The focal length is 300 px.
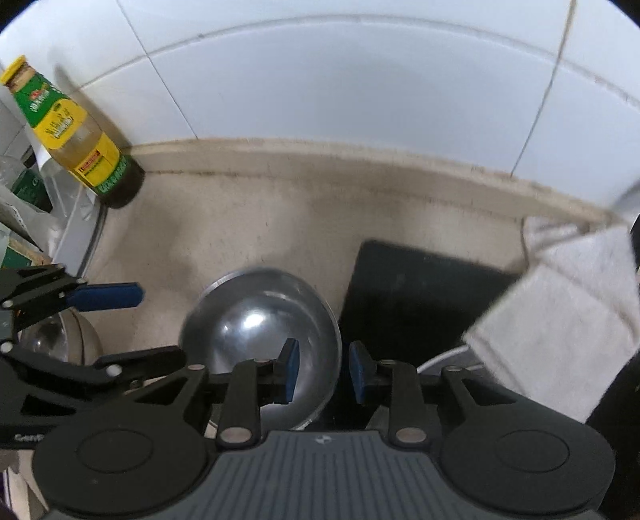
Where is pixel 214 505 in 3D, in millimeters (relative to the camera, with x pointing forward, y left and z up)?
(35, 18, -38)

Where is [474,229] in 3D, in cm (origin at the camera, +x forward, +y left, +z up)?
(23.2, -13.1, 3.8)

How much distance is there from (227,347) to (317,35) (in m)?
0.21

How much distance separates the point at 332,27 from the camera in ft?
0.46

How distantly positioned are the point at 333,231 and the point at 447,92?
0.478ft

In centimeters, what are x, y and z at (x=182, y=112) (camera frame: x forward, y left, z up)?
(24.1, 13.9, 16.0)

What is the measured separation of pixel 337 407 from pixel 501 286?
154mm

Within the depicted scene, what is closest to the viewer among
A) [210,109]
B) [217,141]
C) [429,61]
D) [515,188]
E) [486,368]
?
[429,61]

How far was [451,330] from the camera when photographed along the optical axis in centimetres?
19.8

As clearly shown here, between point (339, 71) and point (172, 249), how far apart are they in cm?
22.3

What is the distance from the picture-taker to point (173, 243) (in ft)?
0.91

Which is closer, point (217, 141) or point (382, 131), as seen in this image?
point (382, 131)

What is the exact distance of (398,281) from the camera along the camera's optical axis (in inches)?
8.64

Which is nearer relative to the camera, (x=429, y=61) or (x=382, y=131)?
(x=429, y=61)

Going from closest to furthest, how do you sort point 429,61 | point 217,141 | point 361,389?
1. point 361,389
2. point 429,61
3. point 217,141

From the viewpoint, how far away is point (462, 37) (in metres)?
0.12

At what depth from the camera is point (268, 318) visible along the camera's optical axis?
0.593ft

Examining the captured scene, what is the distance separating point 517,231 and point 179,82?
0.33 meters

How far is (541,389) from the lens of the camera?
0.16 m

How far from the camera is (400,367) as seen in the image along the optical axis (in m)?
0.09

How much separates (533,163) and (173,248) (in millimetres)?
339

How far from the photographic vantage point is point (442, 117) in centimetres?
18.6

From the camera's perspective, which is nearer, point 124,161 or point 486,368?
point 486,368
